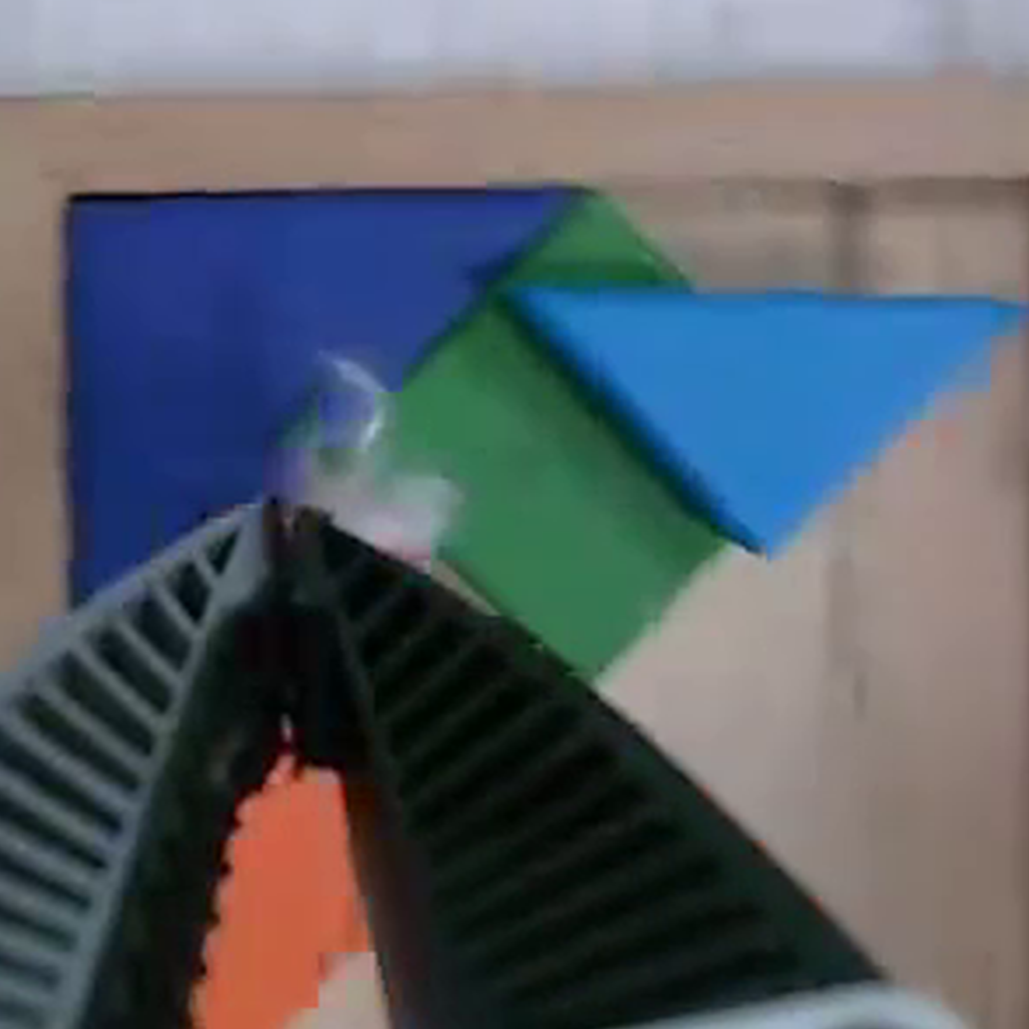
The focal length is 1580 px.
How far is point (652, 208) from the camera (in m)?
0.159
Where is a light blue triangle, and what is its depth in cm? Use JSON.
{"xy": [768, 379], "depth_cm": 14.9}
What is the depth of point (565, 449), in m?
0.152
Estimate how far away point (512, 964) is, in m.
0.085
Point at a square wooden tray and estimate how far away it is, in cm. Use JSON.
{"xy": [1, 351], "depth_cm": 14.8}
